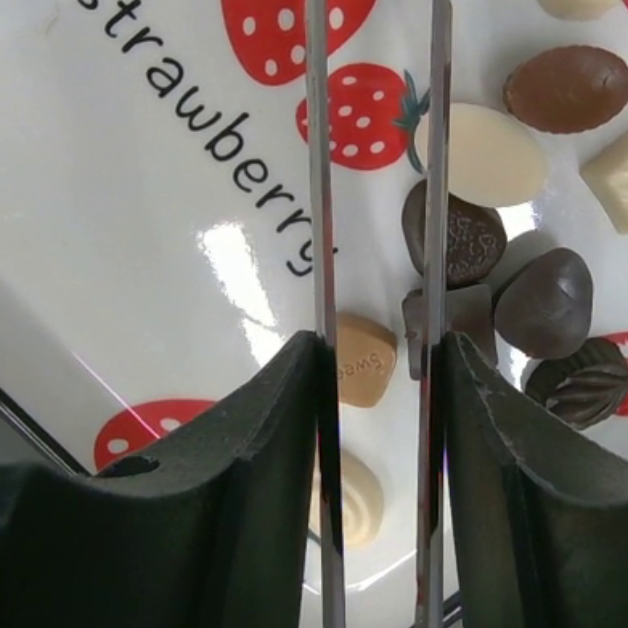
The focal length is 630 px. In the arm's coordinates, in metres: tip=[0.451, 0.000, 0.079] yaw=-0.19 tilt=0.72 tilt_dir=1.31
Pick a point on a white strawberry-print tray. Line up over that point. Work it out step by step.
White strawberry-print tray: pixel (97, 196)
Spot straight below the gripper: (374, 295)
Offset right in the picture: about -0.084 m
Offset up in the picture: about 0.031 m
Picture right, in the arm's axes = (cos(yaw), sin(yaw)) = (cos(-0.19), sin(-0.19)) = (0.982, -0.189)
Picture up, in the arm's axes = (-sin(yaw), cos(yaw)) = (0.189, 0.982)
Move = offset right * picture right + offset up * picture up = -0.084 * (0.982, -0.189) + 0.031 * (0.189, 0.982) = (-0.077, 0.046) m
Target = tip + move = (0.451, 0.000) + (-0.077, 0.046) = (0.374, 0.046) m
Length of the move = sqrt((-0.077)^2 + 0.046^2) = 0.090 m
Already lined up (within 0.02 m)? 0.090 >= 0.02, so no
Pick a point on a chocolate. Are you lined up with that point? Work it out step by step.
Chocolate: pixel (570, 89)
Spot straight below the gripper: (374, 295)
Offset right in the picture: about 0.055 m
Offset up in the picture: about 0.064 m
Picture right, in the arm's axes = (cos(yaw), sin(yaw)) = (cos(-0.19), sin(-0.19)) = (0.982, -0.189)
Picture up, in the arm's axes = (-sin(yaw), cos(yaw)) = (0.189, 0.982)
Move = offset right * picture right + offset up * picture up = 0.055 * (0.982, -0.189) + 0.064 * (0.189, 0.982) = (0.066, 0.052) m
Target = tip + move = (0.451, 0.000) + (0.066, 0.052) = (0.517, 0.052) m
Length of the move = sqrt(0.066^2 + 0.052^2) = 0.084 m
Lined up (within 0.02 m)? 0.084 >= 0.02, so no
